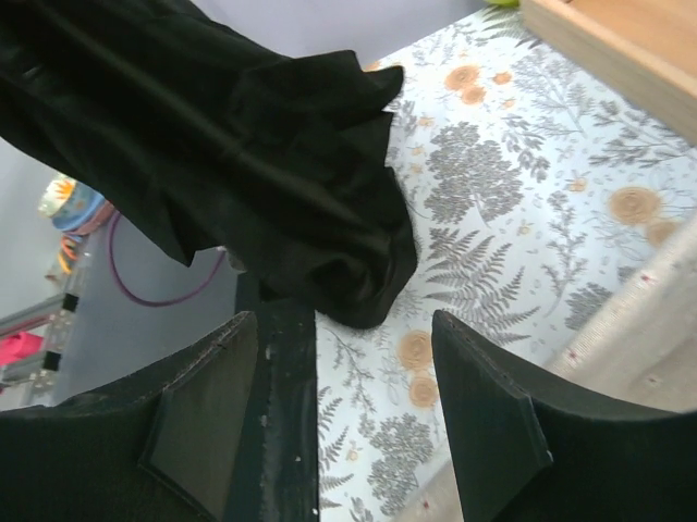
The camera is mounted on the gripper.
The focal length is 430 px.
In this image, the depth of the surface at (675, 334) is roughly 25 centimeters.
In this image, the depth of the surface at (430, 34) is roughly 63 centimeters.
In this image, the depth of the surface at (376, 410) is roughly 41 centimeters.
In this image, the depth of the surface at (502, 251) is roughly 42 centimeters.
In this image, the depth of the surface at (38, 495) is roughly 5 centimeters.
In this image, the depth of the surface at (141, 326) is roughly 65 centimeters.
